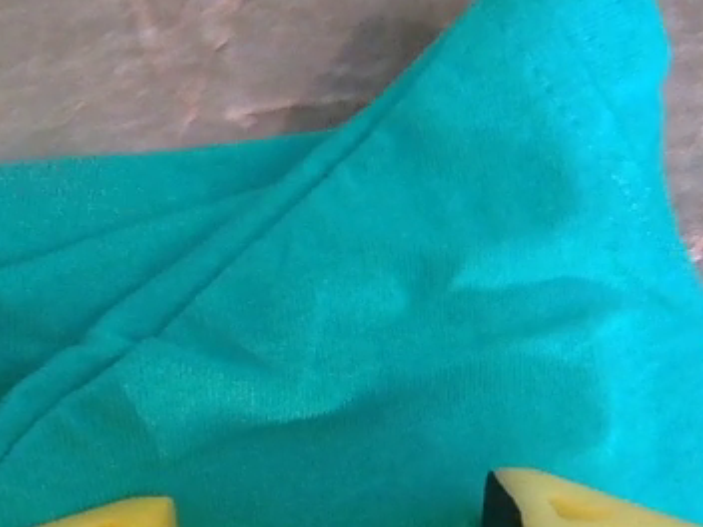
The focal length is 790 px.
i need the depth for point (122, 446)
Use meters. About 0.091m.
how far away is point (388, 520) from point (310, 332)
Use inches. About 1.1in.
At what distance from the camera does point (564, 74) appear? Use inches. About 4.5in.
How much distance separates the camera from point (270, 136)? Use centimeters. About 10.6cm.
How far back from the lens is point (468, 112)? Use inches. About 4.4in.
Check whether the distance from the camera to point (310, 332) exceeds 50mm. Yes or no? Yes.
